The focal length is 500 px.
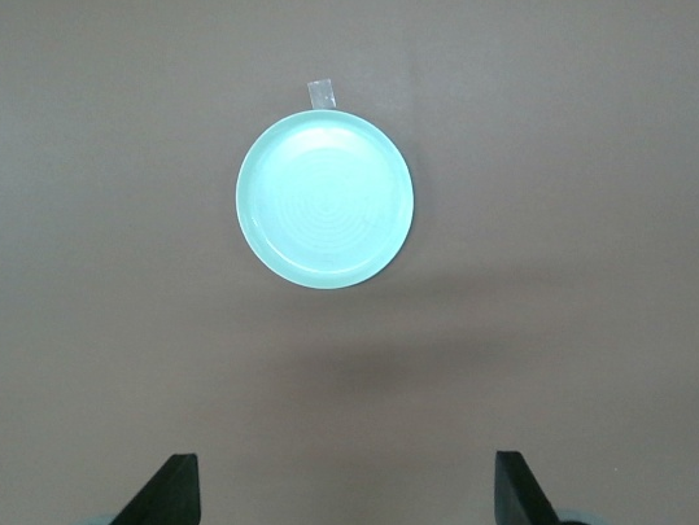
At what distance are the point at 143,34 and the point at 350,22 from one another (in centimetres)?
21.2

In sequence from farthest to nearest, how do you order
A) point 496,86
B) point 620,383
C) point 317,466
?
point 317,466
point 620,383
point 496,86

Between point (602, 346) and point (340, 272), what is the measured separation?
300mm

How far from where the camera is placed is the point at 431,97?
0.51 meters

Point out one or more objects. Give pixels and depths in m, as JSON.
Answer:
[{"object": "pale green plate", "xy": [324, 200], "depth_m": 0.535}]

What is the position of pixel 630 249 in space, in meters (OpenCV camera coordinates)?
(0.300, -0.014, 0.516)

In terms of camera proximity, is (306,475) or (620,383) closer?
(620,383)

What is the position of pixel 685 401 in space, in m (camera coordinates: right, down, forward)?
(0.377, 0.156, 0.536)

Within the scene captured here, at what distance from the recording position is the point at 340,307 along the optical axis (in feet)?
1.82

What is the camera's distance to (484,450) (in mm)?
565

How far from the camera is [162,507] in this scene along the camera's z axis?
0.13 metres

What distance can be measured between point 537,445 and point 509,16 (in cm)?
46.3

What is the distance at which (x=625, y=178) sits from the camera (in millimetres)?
506

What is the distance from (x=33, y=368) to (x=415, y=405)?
0.44 metres

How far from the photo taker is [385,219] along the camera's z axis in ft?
1.75

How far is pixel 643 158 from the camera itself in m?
0.50

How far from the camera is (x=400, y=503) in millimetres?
585

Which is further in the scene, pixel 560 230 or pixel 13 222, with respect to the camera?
pixel 13 222
